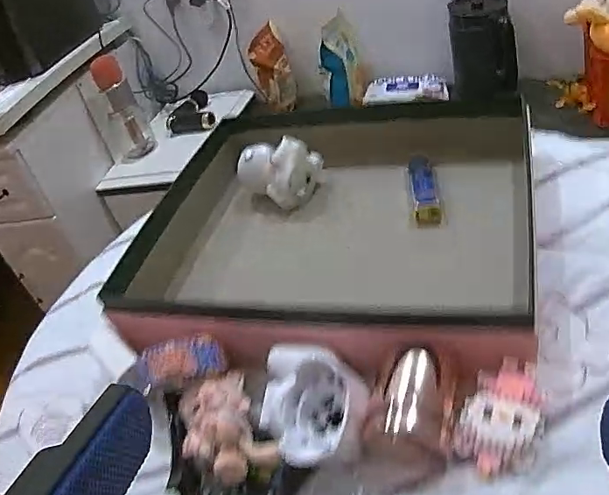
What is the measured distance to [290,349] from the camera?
30.3cm

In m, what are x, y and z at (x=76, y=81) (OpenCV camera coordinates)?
(-0.552, -0.386, 1.167)

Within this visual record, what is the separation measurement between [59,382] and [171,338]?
0.11m

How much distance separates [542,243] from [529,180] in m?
0.05

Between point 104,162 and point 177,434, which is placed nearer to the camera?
point 177,434

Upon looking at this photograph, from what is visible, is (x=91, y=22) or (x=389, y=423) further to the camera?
(x=91, y=22)

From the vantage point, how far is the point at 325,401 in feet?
0.91

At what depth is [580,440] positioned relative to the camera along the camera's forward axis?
0.795 feet

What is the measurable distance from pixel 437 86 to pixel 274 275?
3.079ft

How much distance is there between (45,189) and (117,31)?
490mm

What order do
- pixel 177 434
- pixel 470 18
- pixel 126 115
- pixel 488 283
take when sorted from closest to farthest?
pixel 177 434
pixel 488 283
pixel 470 18
pixel 126 115

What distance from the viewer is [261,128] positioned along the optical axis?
501 mm

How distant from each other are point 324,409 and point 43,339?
0.28 meters

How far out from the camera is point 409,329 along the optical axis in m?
0.28

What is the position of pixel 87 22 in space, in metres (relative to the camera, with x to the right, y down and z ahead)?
(-0.571, -0.564, 1.220)

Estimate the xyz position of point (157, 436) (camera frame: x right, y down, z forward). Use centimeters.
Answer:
(-9.6, 12.0, 32.3)

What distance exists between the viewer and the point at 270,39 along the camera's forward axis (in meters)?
1.23

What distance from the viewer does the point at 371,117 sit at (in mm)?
461

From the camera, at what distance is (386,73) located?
4.143ft

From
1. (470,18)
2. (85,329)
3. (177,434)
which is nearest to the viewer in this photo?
(177,434)

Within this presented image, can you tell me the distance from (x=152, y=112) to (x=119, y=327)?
116.8cm

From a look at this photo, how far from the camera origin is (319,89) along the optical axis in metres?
1.34

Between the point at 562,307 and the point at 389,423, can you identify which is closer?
the point at 389,423
